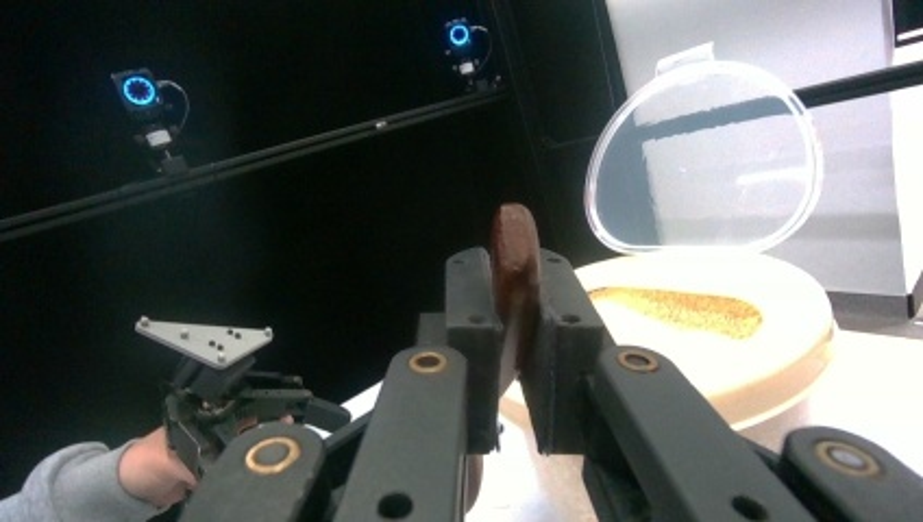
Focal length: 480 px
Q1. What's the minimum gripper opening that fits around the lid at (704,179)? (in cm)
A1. ~15.9 centimeters

